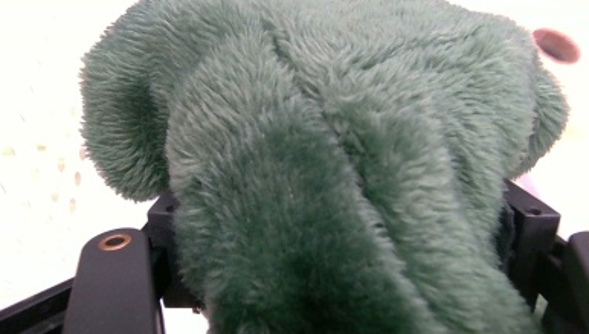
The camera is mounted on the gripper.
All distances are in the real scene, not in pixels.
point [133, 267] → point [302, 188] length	37 mm
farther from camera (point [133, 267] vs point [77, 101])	point [77, 101]
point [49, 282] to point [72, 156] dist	73 mm
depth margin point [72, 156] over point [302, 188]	138 mm
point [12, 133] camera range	201 mm
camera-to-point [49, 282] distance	164 mm
